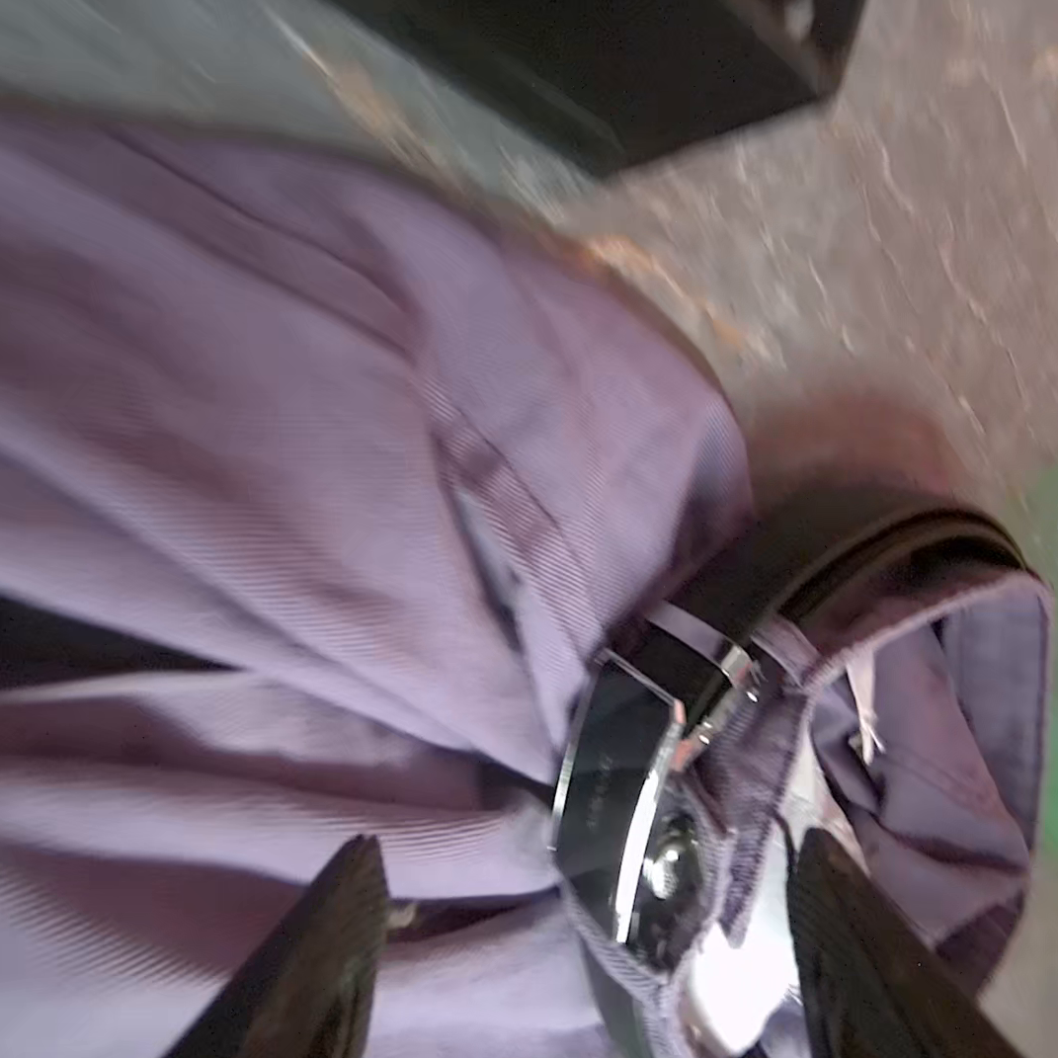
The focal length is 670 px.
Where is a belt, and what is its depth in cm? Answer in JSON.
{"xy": [670, 685], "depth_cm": 18.9}
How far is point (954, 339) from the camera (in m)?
0.32
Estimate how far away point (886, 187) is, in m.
0.28
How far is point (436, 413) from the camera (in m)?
0.17
